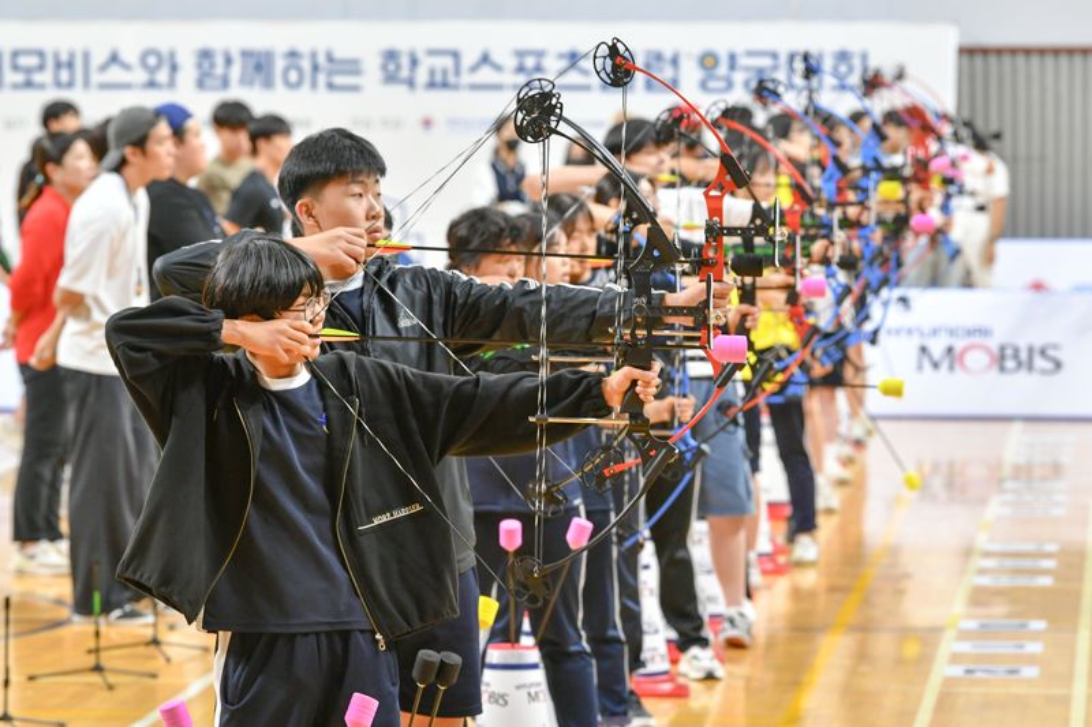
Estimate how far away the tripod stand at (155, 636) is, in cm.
1100.7
